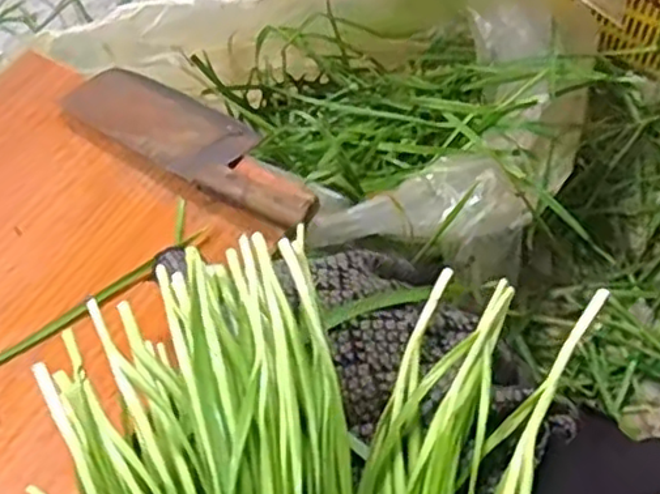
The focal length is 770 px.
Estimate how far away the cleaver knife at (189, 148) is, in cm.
69.8
